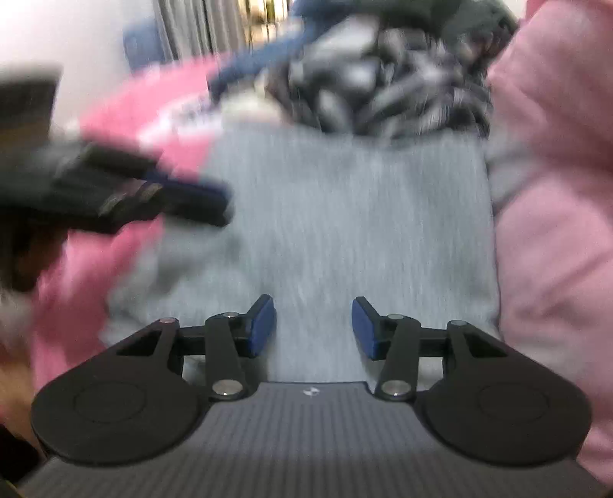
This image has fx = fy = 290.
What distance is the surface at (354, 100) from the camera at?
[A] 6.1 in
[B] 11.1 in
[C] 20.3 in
B
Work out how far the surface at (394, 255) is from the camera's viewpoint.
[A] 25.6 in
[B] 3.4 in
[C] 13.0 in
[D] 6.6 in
D
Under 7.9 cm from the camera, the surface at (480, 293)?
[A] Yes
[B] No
B
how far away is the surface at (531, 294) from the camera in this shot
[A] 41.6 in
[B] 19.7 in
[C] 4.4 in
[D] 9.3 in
C
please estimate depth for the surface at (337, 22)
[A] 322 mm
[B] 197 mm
A
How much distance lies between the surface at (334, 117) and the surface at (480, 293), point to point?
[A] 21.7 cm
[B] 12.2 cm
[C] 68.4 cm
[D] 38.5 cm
A
